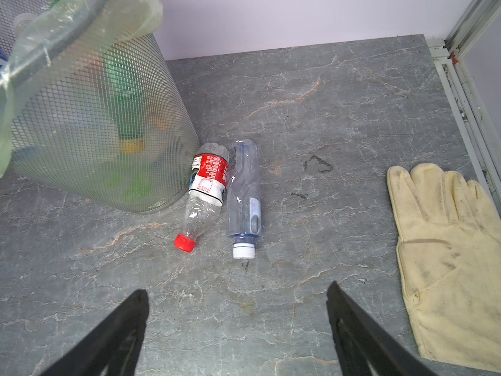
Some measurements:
If a sheet were pulled sideways across the picture so it covered the blue-labelled bottle at pixel (243, 208) before the cream glove, which side would it come from, right or left?
left
In a horizontally mirrored copy of this shot, the blue-labelled bottle at pixel (243, 208) sits on which side of the cream glove, left or right?
right
If y coordinates were measured upward from the bottom edge of the photo, which of the blue-labelled bottle at pixel (243, 208) or the cream glove would have the smaller y?
the cream glove
